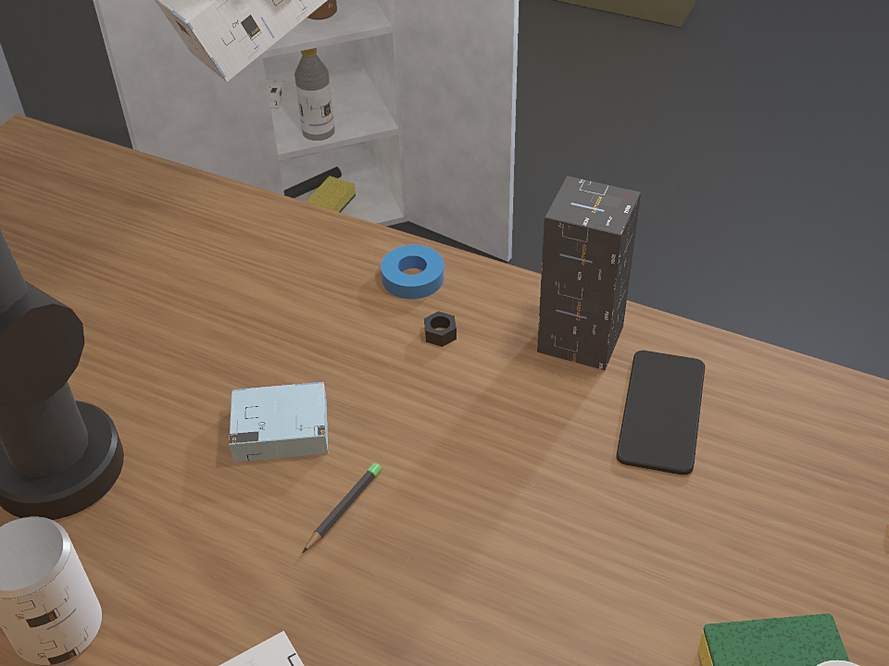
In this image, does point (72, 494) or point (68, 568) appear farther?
point (72, 494)

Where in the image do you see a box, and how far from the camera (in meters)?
(278, 422), 1.037 meters

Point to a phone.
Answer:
[661, 413]

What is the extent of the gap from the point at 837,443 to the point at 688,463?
5.89 inches

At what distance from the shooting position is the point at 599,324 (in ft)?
3.512

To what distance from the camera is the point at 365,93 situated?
2.274m

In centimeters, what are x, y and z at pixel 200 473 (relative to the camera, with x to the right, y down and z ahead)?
(-23.0, 13.2, 103.0)

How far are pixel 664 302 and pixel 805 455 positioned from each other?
1.144 m

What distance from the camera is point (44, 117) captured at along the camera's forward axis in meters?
2.668

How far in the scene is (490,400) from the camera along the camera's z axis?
3.567ft

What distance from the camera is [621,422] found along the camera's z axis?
106.3 cm

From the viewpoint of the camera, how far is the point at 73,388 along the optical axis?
3.646ft

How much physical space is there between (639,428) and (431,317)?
248mm

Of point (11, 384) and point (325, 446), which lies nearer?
point (11, 384)

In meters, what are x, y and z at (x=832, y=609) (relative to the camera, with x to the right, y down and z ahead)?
(0.324, 0.231, 0.914)

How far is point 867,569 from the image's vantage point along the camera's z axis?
3.086 ft

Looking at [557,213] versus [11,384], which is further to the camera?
[557,213]

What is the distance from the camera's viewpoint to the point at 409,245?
48.36 inches

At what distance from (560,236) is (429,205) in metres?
1.287
